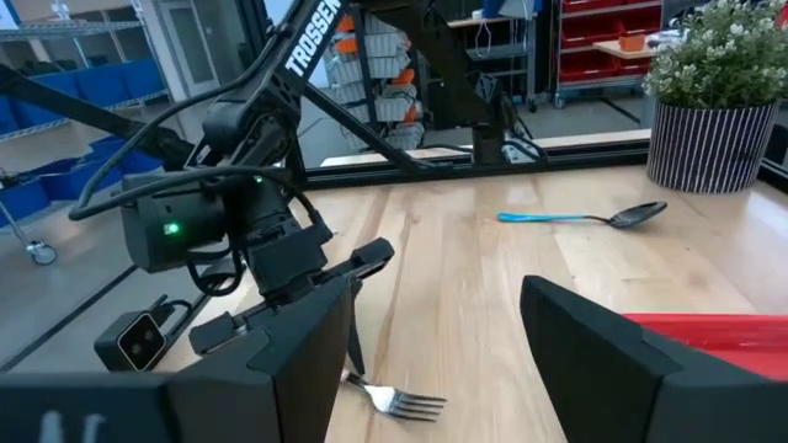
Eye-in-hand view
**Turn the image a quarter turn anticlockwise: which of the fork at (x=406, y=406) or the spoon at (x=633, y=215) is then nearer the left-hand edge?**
the spoon

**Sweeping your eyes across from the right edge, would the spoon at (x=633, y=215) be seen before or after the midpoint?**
before

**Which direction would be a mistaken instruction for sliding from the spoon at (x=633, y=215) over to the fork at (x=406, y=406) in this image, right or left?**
right

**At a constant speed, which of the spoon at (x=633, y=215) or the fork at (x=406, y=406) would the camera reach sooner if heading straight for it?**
the fork

